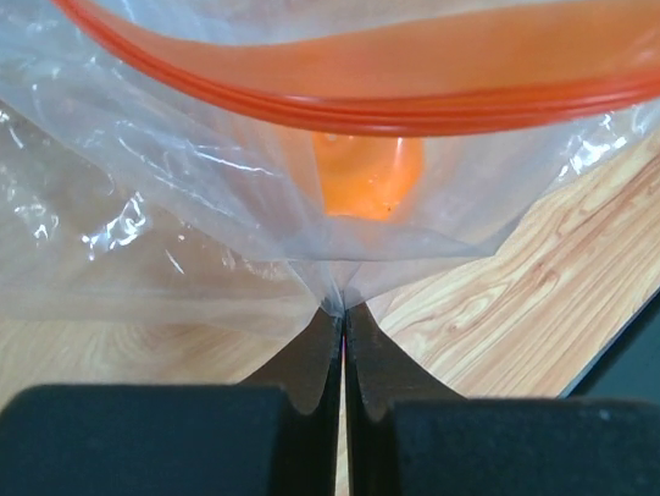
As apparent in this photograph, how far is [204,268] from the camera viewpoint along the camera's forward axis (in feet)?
0.712

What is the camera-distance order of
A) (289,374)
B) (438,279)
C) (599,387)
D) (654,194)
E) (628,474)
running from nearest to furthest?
(628,474) < (289,374) < (438,279) < (599,387) < (654,194)

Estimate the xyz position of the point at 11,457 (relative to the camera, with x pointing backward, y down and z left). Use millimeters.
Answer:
(-31, 13, 20)

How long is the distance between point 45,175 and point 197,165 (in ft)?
0.206

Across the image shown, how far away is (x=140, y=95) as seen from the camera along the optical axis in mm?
209

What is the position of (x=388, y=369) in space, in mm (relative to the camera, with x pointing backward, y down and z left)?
(-86, 22, -11)

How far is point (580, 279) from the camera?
28.3 centimetres

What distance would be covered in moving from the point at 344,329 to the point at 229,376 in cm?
12.6

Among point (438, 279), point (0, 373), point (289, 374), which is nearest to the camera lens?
point (289, 374)

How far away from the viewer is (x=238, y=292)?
22.0 centimetres

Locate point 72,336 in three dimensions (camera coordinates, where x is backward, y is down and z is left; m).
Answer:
(-0.202, 0.037, 0.107)

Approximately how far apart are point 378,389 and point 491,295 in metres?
0.206

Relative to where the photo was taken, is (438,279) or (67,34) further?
(438,279)

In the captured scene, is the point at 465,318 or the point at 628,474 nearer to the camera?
the point at 628,474

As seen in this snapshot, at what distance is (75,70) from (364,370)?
199mm

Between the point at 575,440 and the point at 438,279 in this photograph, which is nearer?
the point at 575,440

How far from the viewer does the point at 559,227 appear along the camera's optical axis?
0.281 meters

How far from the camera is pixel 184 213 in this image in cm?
21.5

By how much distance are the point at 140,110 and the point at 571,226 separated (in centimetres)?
24.7

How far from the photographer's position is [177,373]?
21.3cm

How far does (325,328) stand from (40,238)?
0.150m

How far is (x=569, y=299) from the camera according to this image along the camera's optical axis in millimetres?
280

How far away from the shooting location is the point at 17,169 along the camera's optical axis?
199 mm
